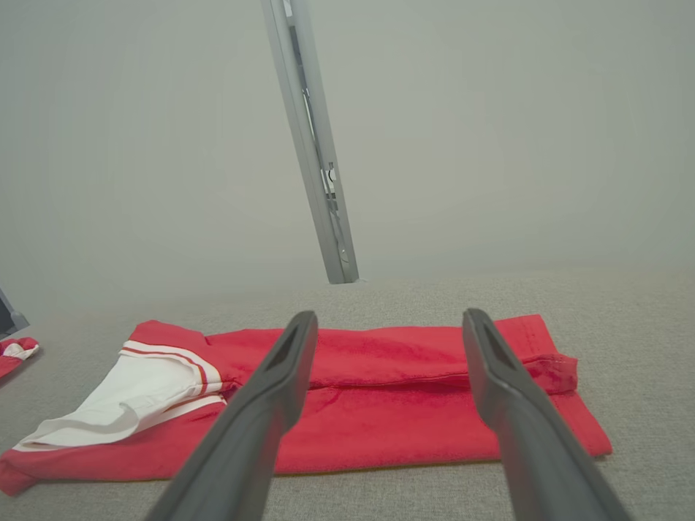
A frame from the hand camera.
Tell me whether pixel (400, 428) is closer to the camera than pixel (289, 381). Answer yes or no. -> no
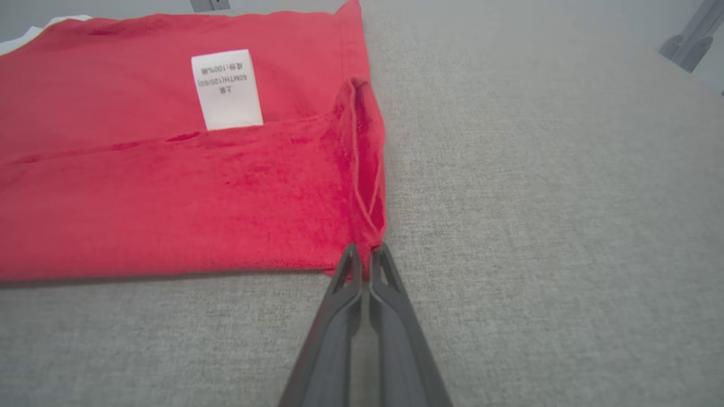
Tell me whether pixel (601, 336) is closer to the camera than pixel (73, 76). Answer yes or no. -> yes
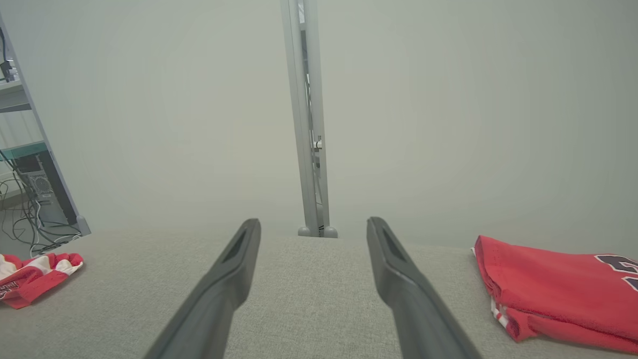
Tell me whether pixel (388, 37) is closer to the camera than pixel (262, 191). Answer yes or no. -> yes
